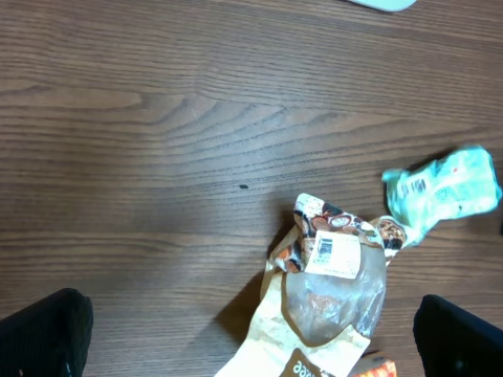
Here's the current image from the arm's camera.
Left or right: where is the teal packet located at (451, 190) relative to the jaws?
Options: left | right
right
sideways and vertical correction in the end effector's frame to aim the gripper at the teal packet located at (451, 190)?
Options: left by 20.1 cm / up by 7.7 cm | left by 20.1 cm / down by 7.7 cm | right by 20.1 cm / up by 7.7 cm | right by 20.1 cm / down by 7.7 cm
right by 20.1 cm / down by 7.7 cm
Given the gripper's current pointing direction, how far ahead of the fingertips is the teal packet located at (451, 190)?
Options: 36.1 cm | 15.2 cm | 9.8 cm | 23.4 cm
23.4 cm
